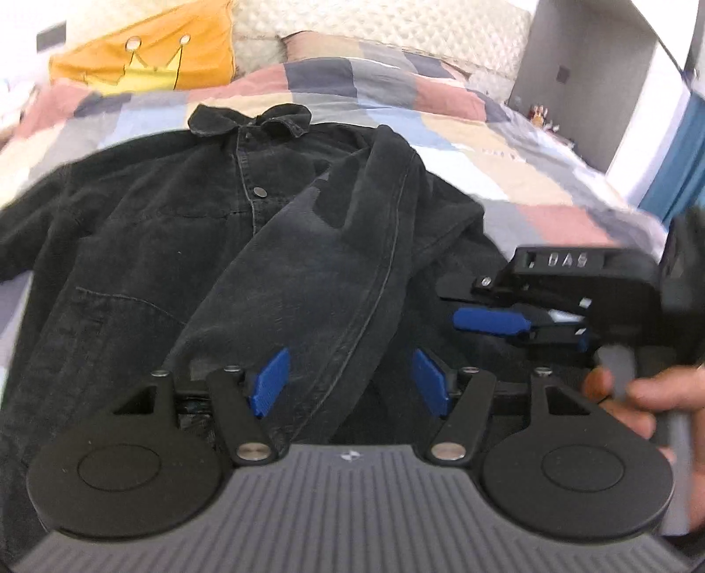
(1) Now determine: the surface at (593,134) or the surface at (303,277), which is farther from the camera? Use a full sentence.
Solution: Between the surface at (593,134) and the surface at (303,277), the more distant from the lens is the surface at (593,134).
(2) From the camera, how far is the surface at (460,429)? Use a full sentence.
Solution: Along the camera's viewing axis, the surface at (460,429) is 2.7 inches out.
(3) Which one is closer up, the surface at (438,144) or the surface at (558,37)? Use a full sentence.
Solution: When the surface at (438,144) and the surface at (558,37) are compared by distance to the camera, the closer is the surface at (438,144).
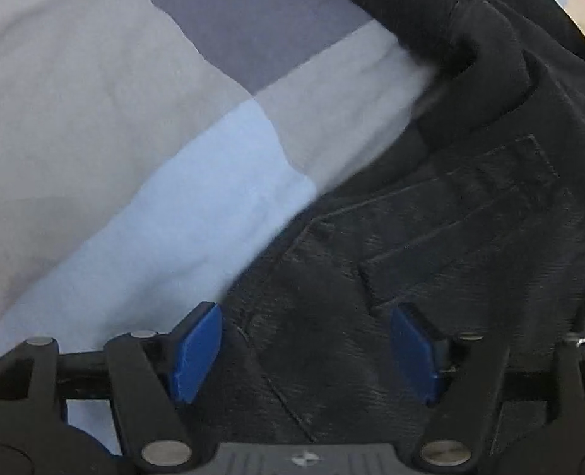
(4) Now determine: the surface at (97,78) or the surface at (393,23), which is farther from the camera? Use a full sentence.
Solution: Between the surface at (97,78) and the surface at (393,23), the more distant from the lens is the surface at (393,23).
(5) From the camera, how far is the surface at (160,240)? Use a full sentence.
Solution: Along the camera's viewing axis, the surface at (160,240) is 7.6 inches out.
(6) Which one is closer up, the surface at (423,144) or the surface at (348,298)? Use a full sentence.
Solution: When the surface at (423,144) and the surface at (348,298) are compared by distance to the camera, the closer is the surface at (348,298).
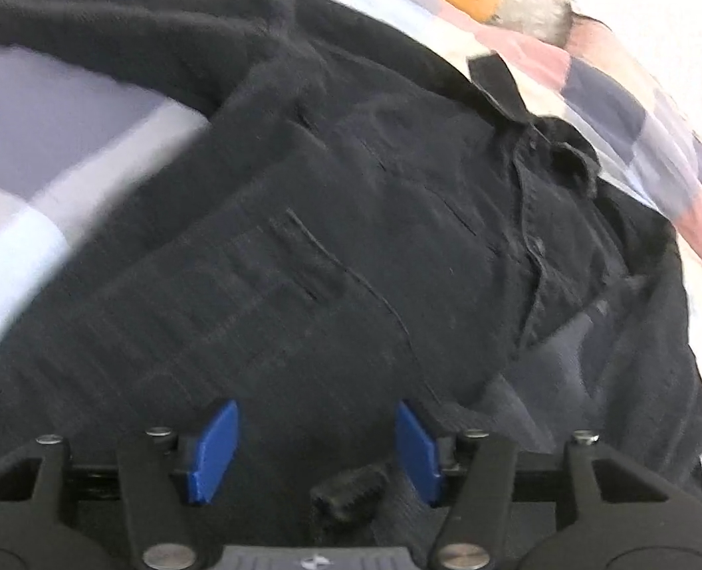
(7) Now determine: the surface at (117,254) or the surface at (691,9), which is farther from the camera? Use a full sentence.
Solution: Between the surface at (117,254) and the surface at (691,9), the more distant from the lens is the surface at (691,9).
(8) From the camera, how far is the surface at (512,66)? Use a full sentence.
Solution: Along the camera's viewing axis, the surface at (512,66) is 27.5 inches out.
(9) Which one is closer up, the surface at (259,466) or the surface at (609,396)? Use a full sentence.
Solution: When the surface at (259,466) and the surface at (609,396) are compared by distance to the camera, the closer is the surface at (259,466).
